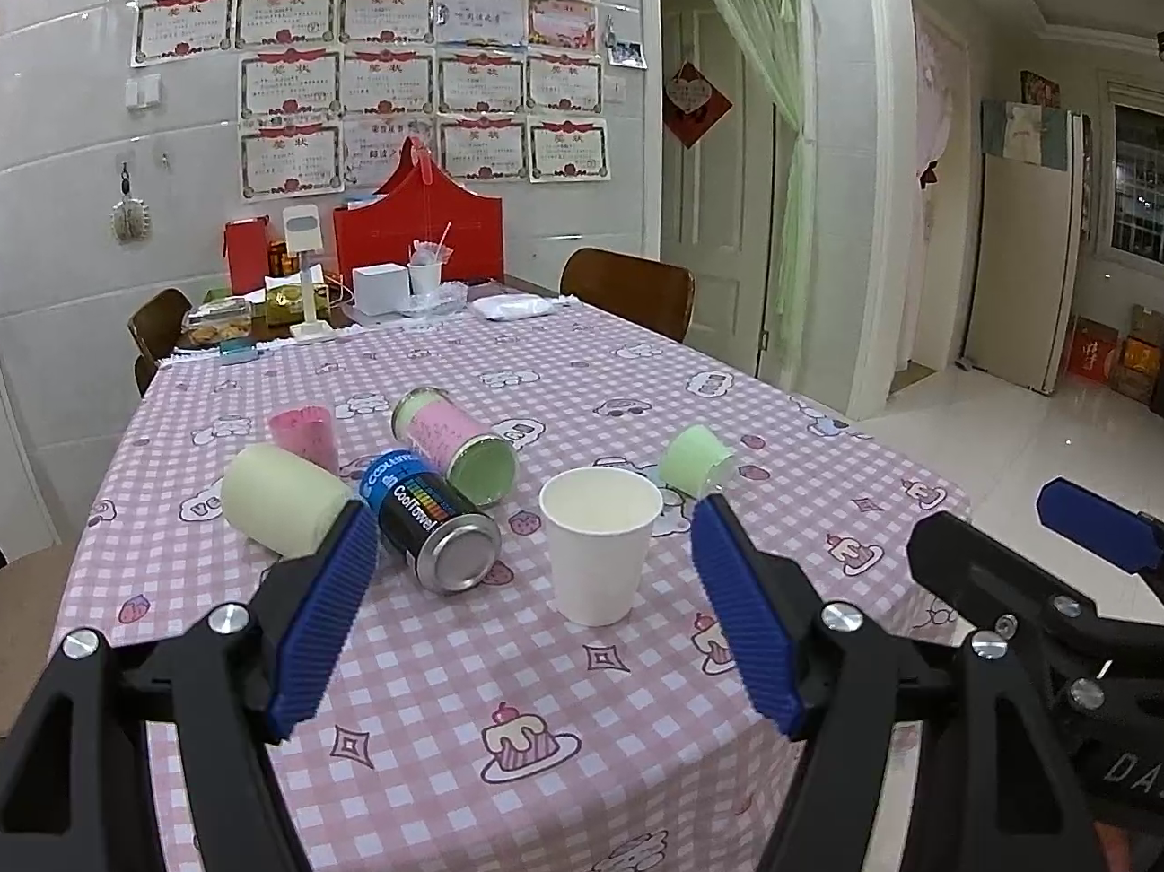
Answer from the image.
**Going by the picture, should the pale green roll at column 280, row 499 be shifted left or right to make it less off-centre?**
right

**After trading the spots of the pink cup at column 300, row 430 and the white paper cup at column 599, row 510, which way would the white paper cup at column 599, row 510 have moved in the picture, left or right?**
left

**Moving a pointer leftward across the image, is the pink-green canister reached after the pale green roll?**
no

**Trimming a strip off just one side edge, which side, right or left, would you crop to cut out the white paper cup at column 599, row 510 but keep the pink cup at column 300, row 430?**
right

